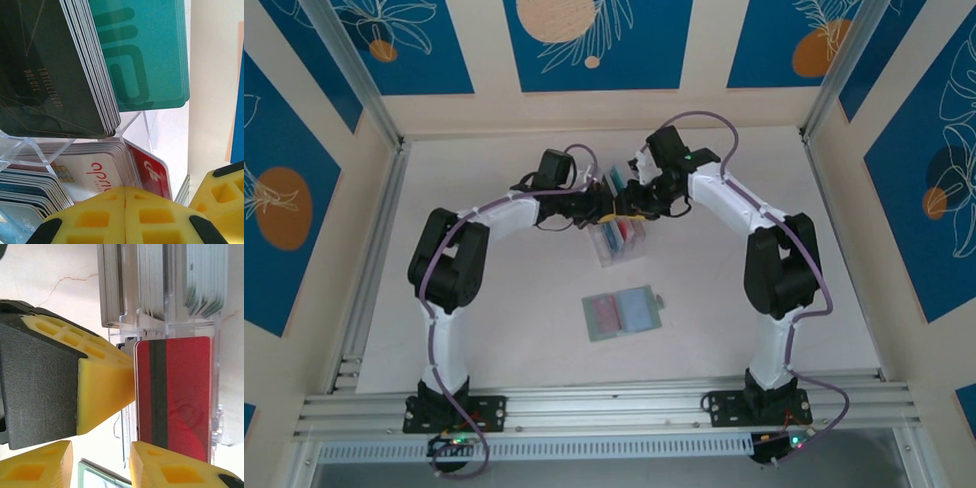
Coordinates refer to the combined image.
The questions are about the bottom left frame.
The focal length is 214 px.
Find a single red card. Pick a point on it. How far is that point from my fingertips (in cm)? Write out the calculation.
Where the fingertips would meet: at (102, 450), depth ≈ 9.4 cm
Single red card: at (173, 396), depth ≈ 8.7 cm
Forward = object depth − fingertip depth = 8.7 − 9.4 = -0.7 cm
Right of the fingertips ≈ 2.9 cm
Down from the fingertips ≈ -2.4 cm
Total distance = √(forward² + right² + down²) = √((-0.7)² + 2.9² + (-2.4)²) = 3.8 cm
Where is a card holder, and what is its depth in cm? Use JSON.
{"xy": [100, 484], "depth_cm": 26.9}
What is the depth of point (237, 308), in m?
0.159
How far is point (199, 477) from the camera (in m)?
0.064
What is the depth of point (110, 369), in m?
0.086
